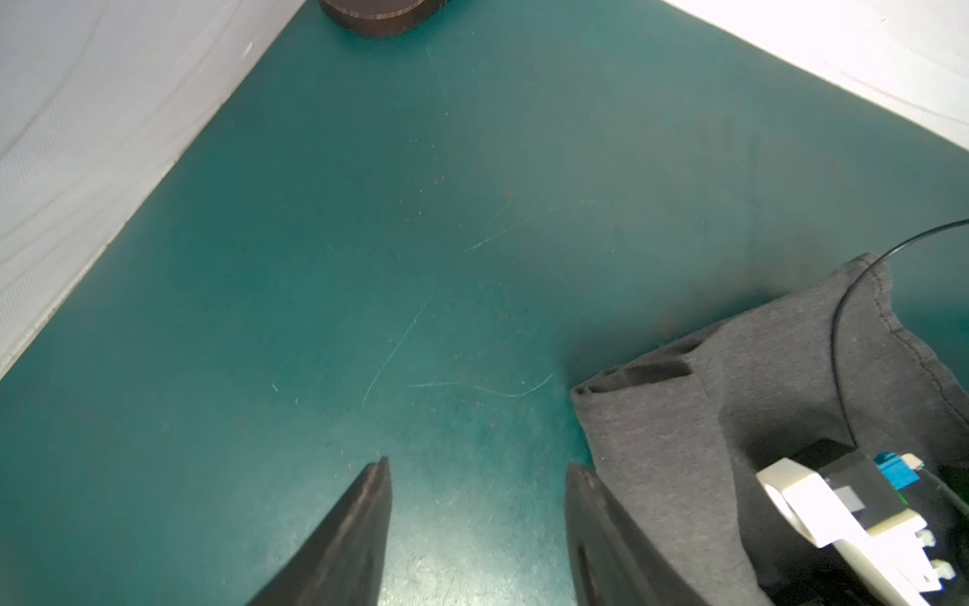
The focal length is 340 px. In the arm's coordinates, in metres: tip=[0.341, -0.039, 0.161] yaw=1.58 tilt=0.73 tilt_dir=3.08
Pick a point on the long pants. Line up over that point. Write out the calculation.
Long pants: at (682, 420)
Spot straight below the gripper: (468, 432)
Offset right in the image ≈ 0.125 m
Offset up in the image ≈ 0.010 m
Image right, in the arm's axes = (cos(yaw), sin(yaw)) = (cos(1.58), sin(1.58)) = (-0.009, 1.000)
Image up, in the arm's axes = (-sin(yaw), cos(yaw)) = (-1.000, -0.009)
Move = offset right × image right + offset up × image up = 0.125 × (-0.009, 1.000) + 0.010 × (-1.000, -0.009) = (-0.011, 0.125) m
Target = tip + move = (0.341, -0.039) + (-0.011, 0.125) = (0.330, 0.086) m
Distance to move = √((-0.011)² + 0.125²) = 0.125 m
Lined up before moving (within 0.02 m)? 0.125 ≥ 0.02, so no
